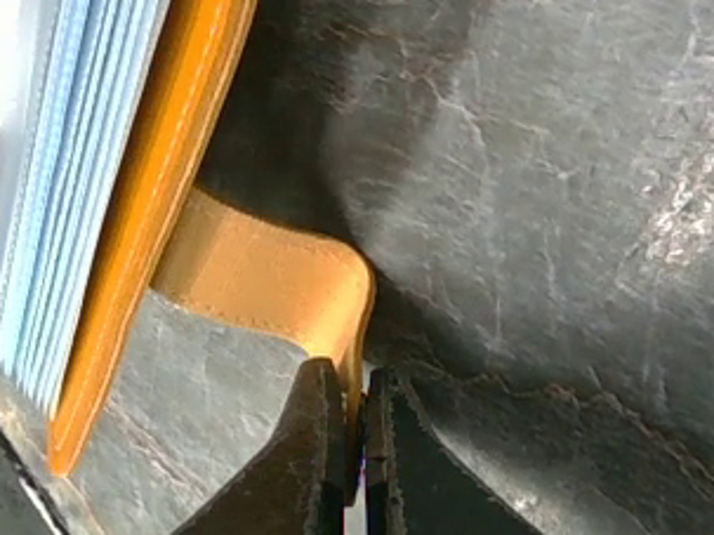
- the spot at pixel (74, 107) depth estimate (m): 0.142
- depth order the spot at pixel (397, 406) vs the spot at pixel (248, 309) - farther: spot at pixel (248, 309)
- deeper of the spot at pixel (651, 272) and the spot at pixel (236, 434): spot at pixel (236, 434)
